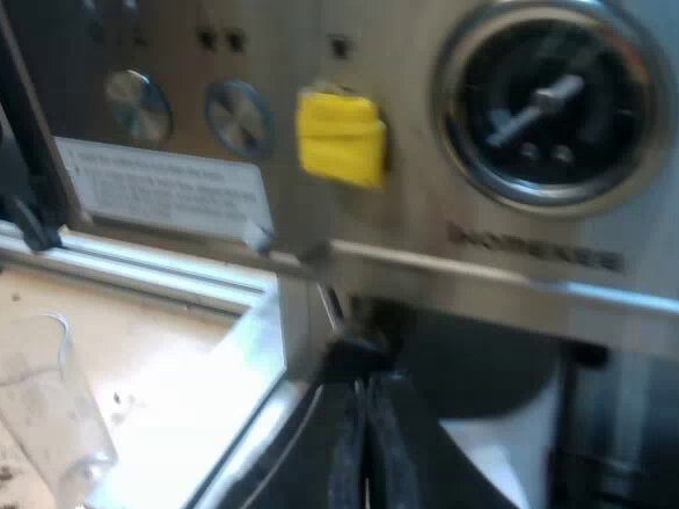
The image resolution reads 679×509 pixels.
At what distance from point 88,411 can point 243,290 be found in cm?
16.9

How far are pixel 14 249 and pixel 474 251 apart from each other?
21.83 inches

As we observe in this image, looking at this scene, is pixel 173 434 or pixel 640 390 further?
pixel 173 434

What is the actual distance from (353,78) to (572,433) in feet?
0.816

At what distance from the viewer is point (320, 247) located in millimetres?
191

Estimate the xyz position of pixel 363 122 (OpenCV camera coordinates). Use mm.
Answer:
(5, -30, 160)

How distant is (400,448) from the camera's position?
90 mm

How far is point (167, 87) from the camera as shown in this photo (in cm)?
18.3

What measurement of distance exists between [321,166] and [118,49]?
0.061 meters

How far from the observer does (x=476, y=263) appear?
173 mm

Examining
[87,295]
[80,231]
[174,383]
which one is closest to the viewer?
[80,231]

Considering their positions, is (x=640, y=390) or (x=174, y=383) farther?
(x=174, y=383)

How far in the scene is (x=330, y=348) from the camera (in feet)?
0.717

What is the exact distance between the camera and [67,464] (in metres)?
0.396

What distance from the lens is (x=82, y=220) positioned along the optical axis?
228 mm

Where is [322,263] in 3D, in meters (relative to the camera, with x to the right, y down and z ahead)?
(-0.005, 0.003, 0.194)

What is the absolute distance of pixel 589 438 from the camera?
1.118ft

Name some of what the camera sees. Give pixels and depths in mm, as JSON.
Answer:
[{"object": "gauge", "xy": [552, 97], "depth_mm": 146}, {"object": "table", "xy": [170, 364], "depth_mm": 516}]
